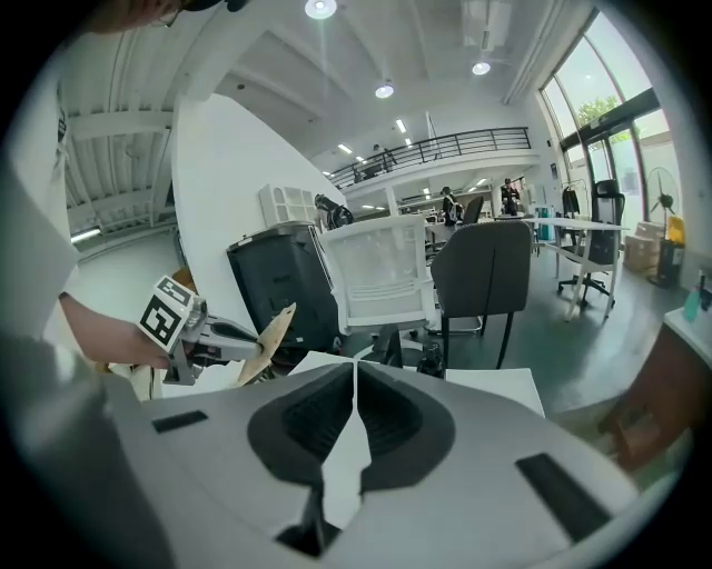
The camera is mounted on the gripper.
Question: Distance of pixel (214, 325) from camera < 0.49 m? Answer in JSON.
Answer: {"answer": true}

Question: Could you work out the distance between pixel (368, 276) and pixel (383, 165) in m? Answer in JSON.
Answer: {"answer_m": 5.742}

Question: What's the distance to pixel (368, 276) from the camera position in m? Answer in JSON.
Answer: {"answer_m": 0.781}

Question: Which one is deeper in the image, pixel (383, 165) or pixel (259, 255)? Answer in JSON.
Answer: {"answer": "pixel (383, 165)"}

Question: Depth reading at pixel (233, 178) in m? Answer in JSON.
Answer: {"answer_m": 1.658}

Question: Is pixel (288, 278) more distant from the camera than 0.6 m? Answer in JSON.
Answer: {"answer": true}

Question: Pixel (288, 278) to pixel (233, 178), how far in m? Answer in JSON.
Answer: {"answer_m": 1.841}

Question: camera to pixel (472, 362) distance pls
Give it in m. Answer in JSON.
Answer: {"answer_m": 0.853}

